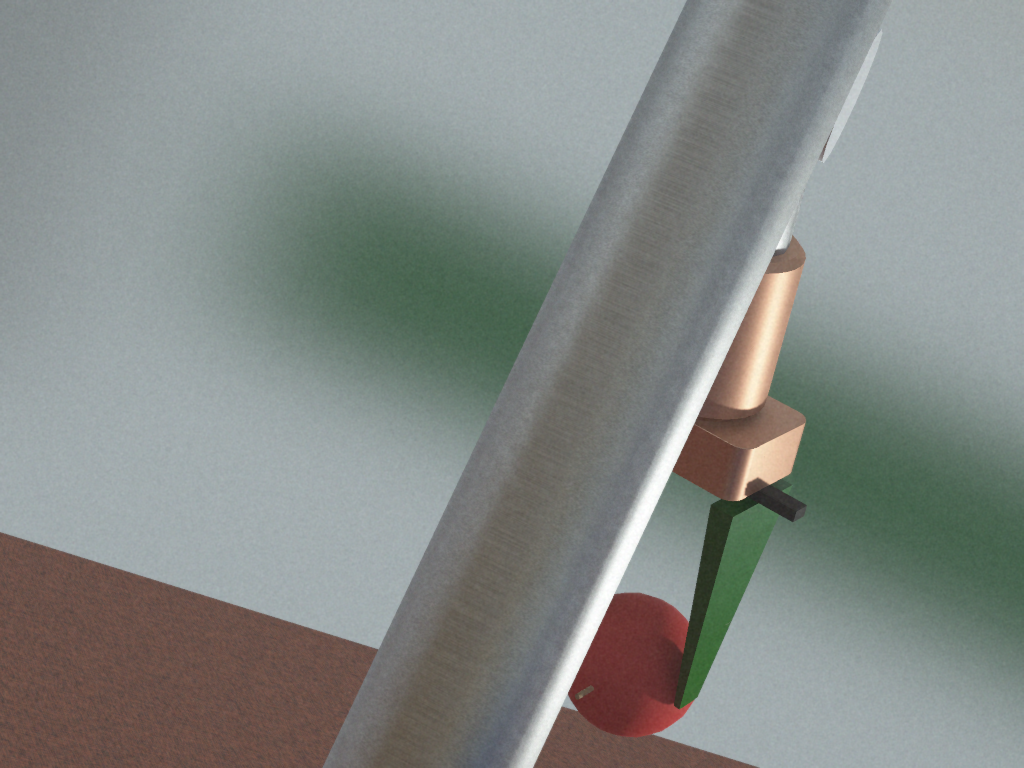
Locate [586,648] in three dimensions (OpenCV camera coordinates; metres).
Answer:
(0.016, 0.056, 0.439)

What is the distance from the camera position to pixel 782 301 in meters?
0.799

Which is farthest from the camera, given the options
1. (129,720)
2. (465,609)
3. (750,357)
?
(129,720)

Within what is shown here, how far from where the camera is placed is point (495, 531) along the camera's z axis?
1.406ft

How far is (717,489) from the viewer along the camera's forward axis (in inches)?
32.05

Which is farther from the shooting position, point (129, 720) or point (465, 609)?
point (129, 720)

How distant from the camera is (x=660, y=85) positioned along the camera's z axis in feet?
1.450

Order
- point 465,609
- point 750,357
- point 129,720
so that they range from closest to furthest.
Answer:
1. point 465,609
2. point 750,357
3. point 129,720

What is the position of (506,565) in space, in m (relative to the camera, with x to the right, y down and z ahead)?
(-0.001, 0.038, 0.427)

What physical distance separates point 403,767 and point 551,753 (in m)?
4.608

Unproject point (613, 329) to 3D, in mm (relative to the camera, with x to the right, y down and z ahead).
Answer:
(21, -11, 430)

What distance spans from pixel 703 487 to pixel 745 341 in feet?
0.205

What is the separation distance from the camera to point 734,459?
2.643ft

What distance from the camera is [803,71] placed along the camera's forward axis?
1.424 feet

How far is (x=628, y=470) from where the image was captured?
431 millimetres

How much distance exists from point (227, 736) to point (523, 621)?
3728mm

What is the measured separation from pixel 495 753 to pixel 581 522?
0.168 feet

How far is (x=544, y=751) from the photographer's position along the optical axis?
495.0 centimetres

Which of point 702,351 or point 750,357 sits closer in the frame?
point 702,351

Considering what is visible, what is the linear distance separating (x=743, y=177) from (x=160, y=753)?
11.530ft

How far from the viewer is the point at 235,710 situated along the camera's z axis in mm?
4235

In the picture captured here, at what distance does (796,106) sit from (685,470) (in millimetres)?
398

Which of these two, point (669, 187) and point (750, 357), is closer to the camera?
point (669, 187)
